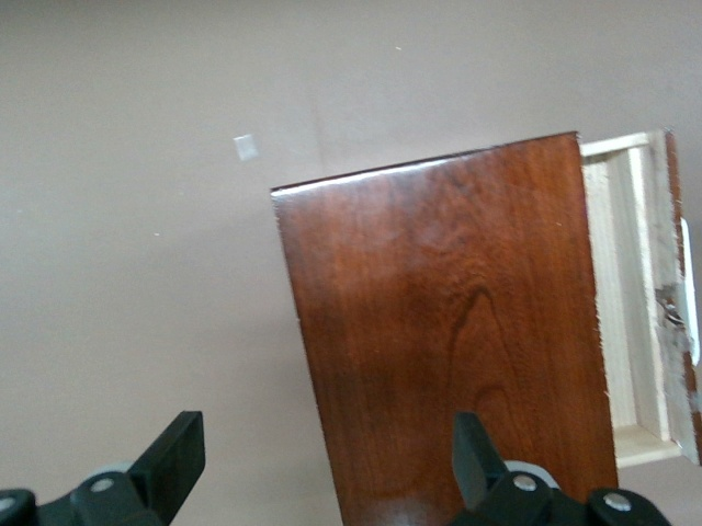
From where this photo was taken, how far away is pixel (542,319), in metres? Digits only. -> 0.36
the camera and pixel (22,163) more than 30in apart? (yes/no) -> no
